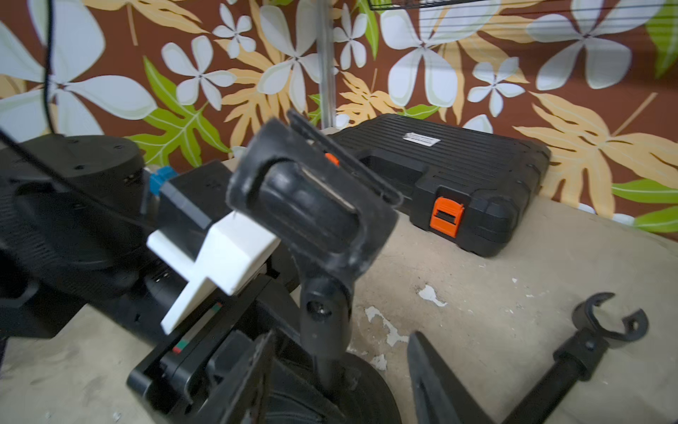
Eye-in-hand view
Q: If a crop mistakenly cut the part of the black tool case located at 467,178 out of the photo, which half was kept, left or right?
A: left
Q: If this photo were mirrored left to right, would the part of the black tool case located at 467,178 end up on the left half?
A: yes
